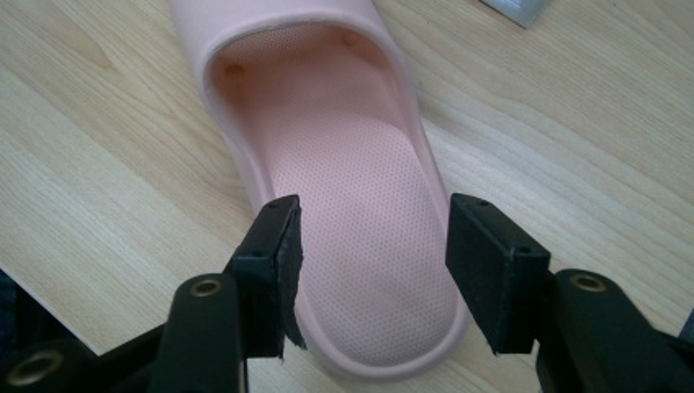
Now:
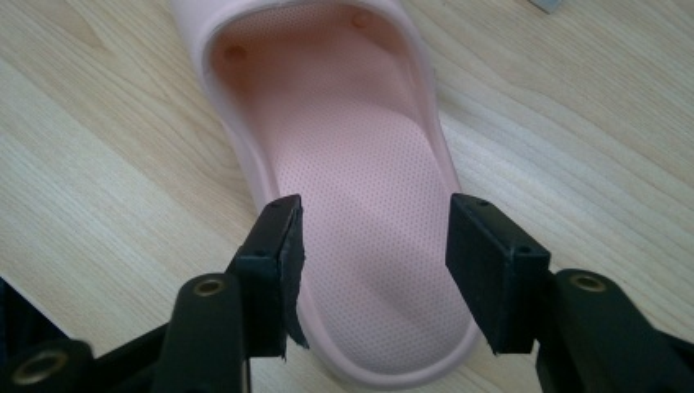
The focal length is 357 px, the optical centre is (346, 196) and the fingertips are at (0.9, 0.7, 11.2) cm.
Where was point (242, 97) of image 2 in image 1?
[240, 110]
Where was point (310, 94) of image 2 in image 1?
[303, 107]
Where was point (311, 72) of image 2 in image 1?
[304, 87]
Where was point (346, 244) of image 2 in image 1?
[340, 247]
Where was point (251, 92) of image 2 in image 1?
[249, 106]
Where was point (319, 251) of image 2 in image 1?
[315, 252]
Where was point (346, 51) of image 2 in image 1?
[336, 67]
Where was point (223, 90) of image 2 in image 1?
[223, 105]
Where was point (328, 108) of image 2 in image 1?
[320, 120]
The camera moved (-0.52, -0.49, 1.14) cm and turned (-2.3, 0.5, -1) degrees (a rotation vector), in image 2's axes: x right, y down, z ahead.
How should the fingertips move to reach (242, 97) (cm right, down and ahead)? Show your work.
In image 1: (240, 110)
Lens distortion: small
Corrected for the turn = (240, 110) rotated by (2.3, -0.5, 1) degrees = (237, 93)
Disparity in x = 237 - 242 = -5 px, too small to triangulate
Depth by eye ≈ 15.7 cm
Right of the camera = (x - centre x) * depth / focal length = (242 - 346) * 15.7 / 357 = -4.6 cm
Down from the camera = (y - centre y) * depth / focal length = (97 - 196) * 15.7 / 357 = -4.4 cm
From the fingertips = (right, down, depth) - fingertips = (-4.6, -4.4, 15.7) - (0.9, 0.7, 11.2) = (-5.5, -5.1, 4.5) cm
Between the fingers? no
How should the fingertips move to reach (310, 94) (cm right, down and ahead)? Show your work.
In image 1: (303, 107)
Lens distortion: small
Corrected for the turn = (303, 107) rotated by (2.3, -0.5, 1) degrees = (301, 91)
Disparity in x = 301 - 310 = -9 px, too small to triangulate
Depth by eye ≈ 16.8 cm
Right of the camera = (x - centre x) * depth / focal length = (310 - 346) * 16.8 / 357 = -1.7 cm
Down from the camera = (y - centre y) * depth / focal length = (94 - 196) * 16.8 / 357 = -4.8 cm
From the fingertips = (right, down, depth) - fingertips = (-1.7, -4.8, 16.8) - (0.9, 0.7, 11.2) = (-2.6, -5.5, 5.6) cm
Between the fingers? no
